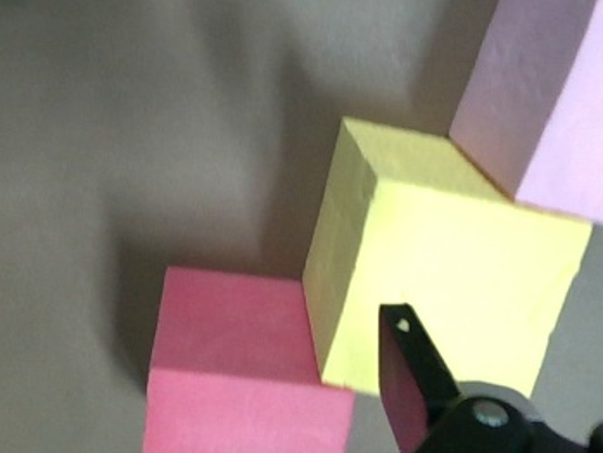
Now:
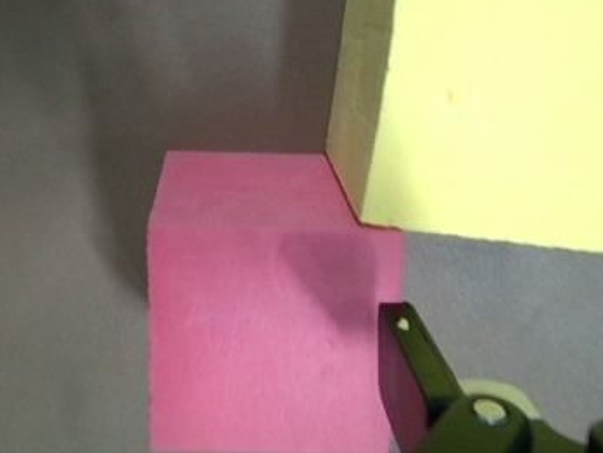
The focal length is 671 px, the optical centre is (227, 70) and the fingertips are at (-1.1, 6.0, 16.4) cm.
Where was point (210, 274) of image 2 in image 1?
[196, 408]
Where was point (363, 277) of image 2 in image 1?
[318, 425]
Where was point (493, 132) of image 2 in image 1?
[434, 323]
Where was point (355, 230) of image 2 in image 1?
[315, 388]
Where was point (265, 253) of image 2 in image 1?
[241, 396]
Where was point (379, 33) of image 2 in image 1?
[352, 228]
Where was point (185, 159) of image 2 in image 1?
[183, 280]
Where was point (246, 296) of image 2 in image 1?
[223, 428]
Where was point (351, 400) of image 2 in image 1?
out of view
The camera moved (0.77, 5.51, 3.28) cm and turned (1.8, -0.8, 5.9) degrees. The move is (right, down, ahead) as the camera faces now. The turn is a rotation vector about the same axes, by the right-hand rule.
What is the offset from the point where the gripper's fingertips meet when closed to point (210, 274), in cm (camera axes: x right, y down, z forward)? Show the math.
In image 1: (196, 408)
Lens distortion: small
Without the rotation = (196, 408) rotated by (-1.8, 0.8, -5.9) degrees = (241, 436)
Parallax in y = 436 - 274 = 162 px
Pixels from centre = 436 - 70 = 366 px
Depth = (focal length × move down - pixels from centre × move ahead) / parallax = (671 × 5.51 - 366 × 3.28) / 162 = (3697.21 - 1200.48) / 162 = 2496.73 / 162 = 15.4 cm
Right of the camera = (x - centre x) × depth / focal length = (210 - 227) × 15.4 / 671 = -0.4 cm
Down from the camera = (y - centre y) × depth / focal length = (274 - 70) × 15.4 / 671 = 4.7 cm
From the fingertips = (right, down, depth) - fingertips = (-0.4, 4.7, 15.4) - (-1.1, 6.0, 16.4) = (0.7, -1.3, -1.0) cm
Between the fingers? maybe
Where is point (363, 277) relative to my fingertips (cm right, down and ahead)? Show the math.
In image 1: (318, 425)
Lens distortion: small
Without the rotation = (318, 425) rotated by (-1.8, 0.8, -5.9) degrees = (367, 441)
Parallax in y = 441 - 277 = 164 px
Pixels from centre = 441 - 70 = 371 px
Depth = (focal length × move down - pixels from centre × move ahead) / parallax = (671 × 5.51 - 371 × 3.28) / 164 = (3697.21 - 1216.88) / 164 = 2480.33 / 164 = 15.1 cm
Right of the camera = (x - centre x) × depth / focal length = (363 - 227) × 15.1 / 671 = 3.1 cm
Down from the camera = (y - centre y) × depth / focal length = (277 - 70) × 15.1 / 671 = 4.7 cm
From the fingertips = (right, down, depth) - fingertips = (3.1, 4.7, 15.1) - (-1.1, 6.0, 16.4) = (4.2, -1.3, -1.3) cm
Between the fingers? maybe
